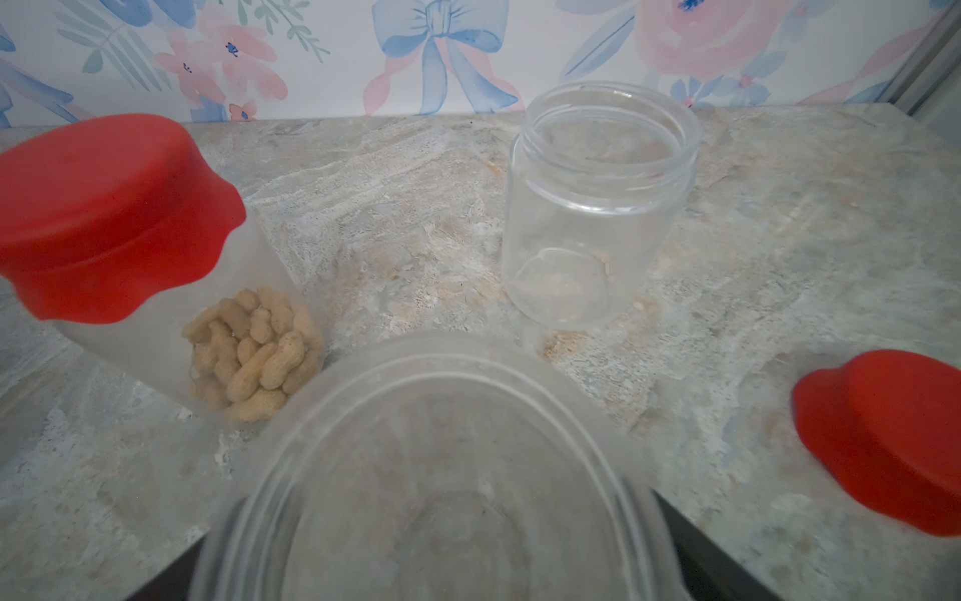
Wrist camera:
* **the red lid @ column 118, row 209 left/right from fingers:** Left: 9.8 centimeters.
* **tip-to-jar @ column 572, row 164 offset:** Right: 4.5 centimeters, up: 7.3 centimeters, forward: 8.5 centimeters.
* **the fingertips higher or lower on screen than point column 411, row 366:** Lower.
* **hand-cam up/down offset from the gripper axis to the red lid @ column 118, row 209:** Up: 6.7 centimeters.
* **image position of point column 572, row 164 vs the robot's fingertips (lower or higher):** Higher.
